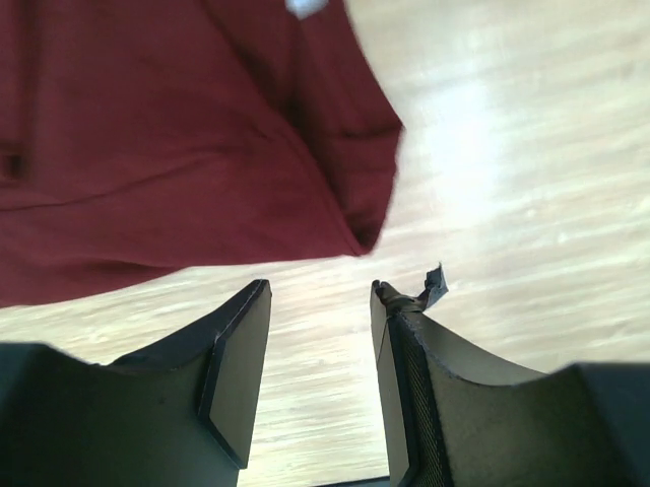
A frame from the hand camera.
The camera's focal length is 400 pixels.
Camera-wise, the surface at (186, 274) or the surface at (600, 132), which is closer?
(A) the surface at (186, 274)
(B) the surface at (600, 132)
B
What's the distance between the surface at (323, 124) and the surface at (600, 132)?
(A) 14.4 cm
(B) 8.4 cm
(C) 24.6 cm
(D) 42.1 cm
A
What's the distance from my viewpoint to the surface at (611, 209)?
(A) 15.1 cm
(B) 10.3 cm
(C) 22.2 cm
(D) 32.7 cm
C
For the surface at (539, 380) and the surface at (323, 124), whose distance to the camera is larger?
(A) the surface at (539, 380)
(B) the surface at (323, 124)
B
